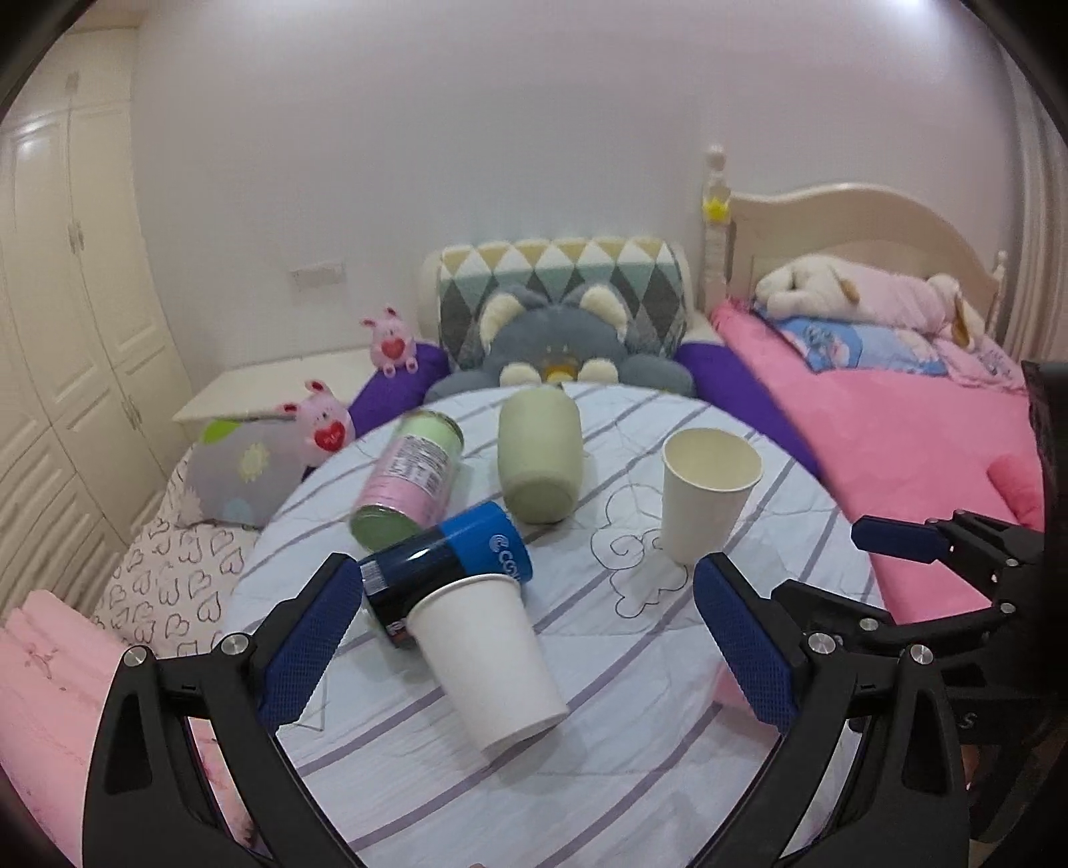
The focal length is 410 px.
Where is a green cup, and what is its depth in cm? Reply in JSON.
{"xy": [537, 461], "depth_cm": 30.6}
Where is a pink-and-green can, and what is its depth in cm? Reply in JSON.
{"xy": [407, 488], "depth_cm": 28.9}
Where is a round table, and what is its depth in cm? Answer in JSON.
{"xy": [667, 768], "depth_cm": 16.0}
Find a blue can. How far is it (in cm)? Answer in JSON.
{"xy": [447, 567], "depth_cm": 23.2}
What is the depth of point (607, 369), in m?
0.891
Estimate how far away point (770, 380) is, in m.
0.778
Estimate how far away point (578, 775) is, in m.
0.165
